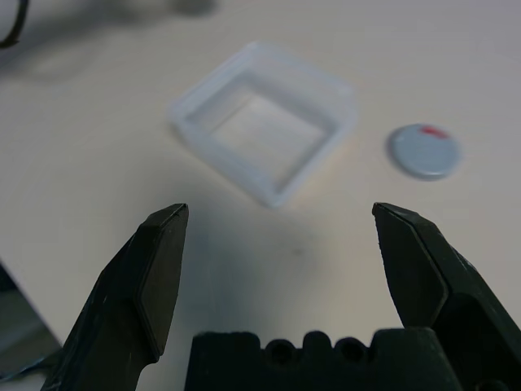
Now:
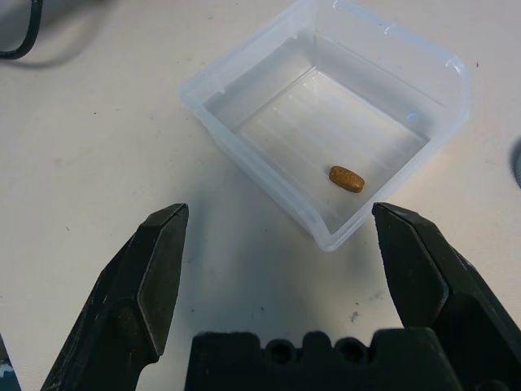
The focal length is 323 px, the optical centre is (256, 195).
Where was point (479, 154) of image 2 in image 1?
[365, 143]
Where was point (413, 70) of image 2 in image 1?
[320, 93]
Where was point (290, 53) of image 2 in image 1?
[238, 84]
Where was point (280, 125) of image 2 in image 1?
[235, 133]
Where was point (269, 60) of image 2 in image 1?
[223, 90]
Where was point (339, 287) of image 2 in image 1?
[284, 231]
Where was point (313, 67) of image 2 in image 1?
[255, 93]
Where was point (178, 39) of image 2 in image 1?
[151, 76]
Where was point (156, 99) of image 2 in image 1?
[140, 121]
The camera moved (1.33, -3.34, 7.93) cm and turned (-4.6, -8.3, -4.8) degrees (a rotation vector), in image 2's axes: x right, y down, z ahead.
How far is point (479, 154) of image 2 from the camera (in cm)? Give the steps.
In image 1: (365, 143)
Lens distortion: small
With the camera's turn undone = (365, 143) rotated by (4.6, 8.3, 4.8) degrees = (428, 124)
Disparity in x = 428 - 479 = -51 px
Pixels from centre = 428 - 256 = 172 px
Depth = (focal length * move right - pixels from centre * move ahead) / disparity = (323 * 1.33 - 172 * 7.93) / (-51) = (429.59 - 1363.96) / (-51) = -934.37 / (-51) = 18.3 cm
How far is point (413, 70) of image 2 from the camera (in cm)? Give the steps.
In image 1: (320, 93)
Lens distortion: small
With the camera's turn undone = (320, 93) rotated by (4.6, 8.3, 4.8) degrees = (383, 67)
Disparity in x = 383 - 413 = -30 px
Pixels from centre = 383 - 256 = 127 px
Depth = (focal length * move right - pixels from centre * move ahead) / disparity = (323 * 1.33 - 127 * 7.93) / (-30) = (429.59 - 1007.11) / (-30) = -577.52 / (-30) = 19.3 cm
